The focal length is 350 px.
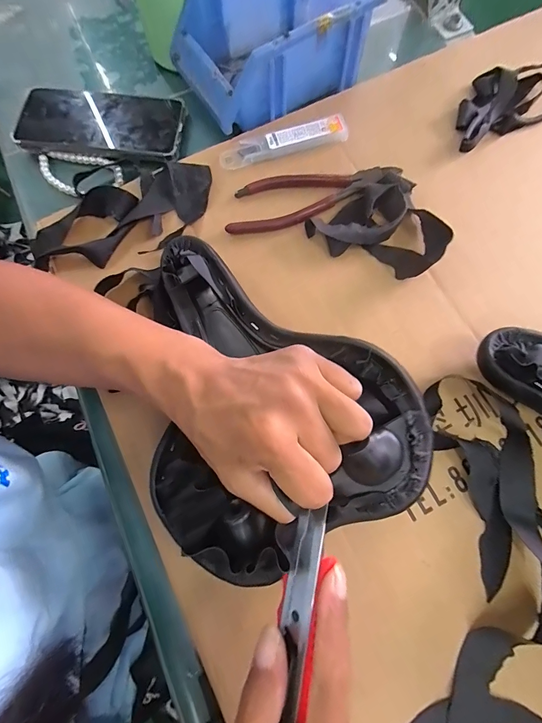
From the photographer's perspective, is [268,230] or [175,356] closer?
[175,356]

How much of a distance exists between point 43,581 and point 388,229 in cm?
36.0

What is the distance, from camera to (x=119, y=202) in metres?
0.315

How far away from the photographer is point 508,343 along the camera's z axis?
0.818 feet

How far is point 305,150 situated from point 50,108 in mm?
271

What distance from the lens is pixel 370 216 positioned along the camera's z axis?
31.2 centimetres

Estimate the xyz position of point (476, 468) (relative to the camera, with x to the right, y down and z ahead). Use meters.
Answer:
(0.153, 0.080, 0.259)

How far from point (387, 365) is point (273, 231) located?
17.6 centimetres

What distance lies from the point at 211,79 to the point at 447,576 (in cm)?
47.3

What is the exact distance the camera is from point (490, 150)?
0.343 meters

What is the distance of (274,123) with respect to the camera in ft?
1.159

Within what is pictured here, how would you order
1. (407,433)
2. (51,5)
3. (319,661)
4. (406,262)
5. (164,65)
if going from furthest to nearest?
(51,5)
(164,65)
(406,262)
(407,433)
(319,661)

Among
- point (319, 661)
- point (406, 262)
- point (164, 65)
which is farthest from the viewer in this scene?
point (164, 65)

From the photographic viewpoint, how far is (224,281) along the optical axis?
0.265 metres

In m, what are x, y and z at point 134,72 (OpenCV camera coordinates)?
(-0.156, -0.329, 0.394)

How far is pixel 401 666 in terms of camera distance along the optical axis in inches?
9.26

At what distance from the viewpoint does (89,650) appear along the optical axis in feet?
1.025

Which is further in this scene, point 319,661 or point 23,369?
point 23,369

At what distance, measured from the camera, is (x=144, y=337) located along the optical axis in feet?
0.687

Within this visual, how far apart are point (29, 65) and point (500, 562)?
694 mm

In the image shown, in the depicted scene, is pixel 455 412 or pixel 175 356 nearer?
pixel 175 356

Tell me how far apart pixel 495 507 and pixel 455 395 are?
3.33 inches

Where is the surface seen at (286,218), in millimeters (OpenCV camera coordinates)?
(14, -130, 317)
